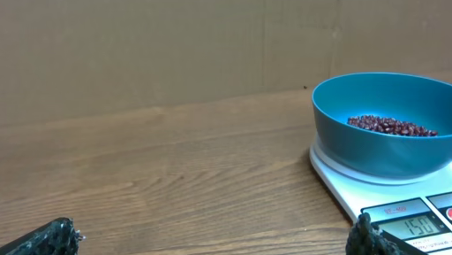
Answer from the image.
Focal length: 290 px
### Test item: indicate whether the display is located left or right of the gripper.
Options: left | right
right

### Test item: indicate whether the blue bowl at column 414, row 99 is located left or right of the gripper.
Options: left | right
right

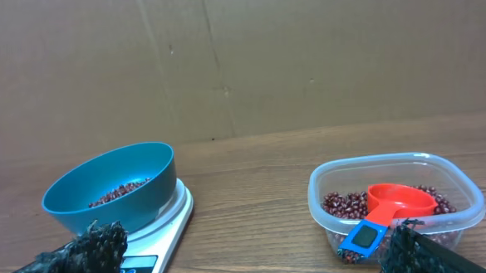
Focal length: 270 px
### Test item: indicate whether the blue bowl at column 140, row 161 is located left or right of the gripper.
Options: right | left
left

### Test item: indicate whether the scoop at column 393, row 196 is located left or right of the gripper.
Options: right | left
right

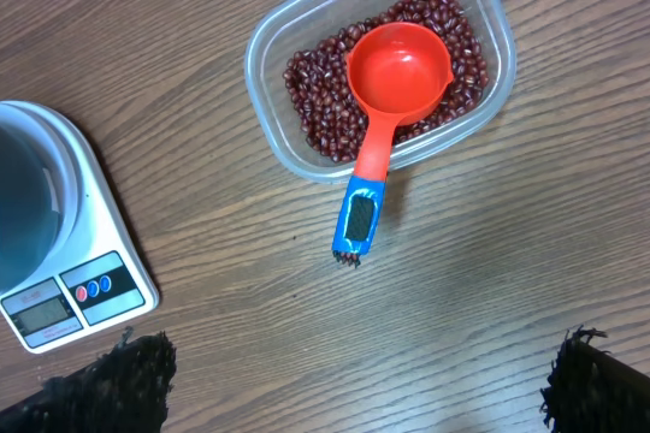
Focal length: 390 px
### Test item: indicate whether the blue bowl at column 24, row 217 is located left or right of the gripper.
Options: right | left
left

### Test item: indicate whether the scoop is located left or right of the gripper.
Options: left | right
right

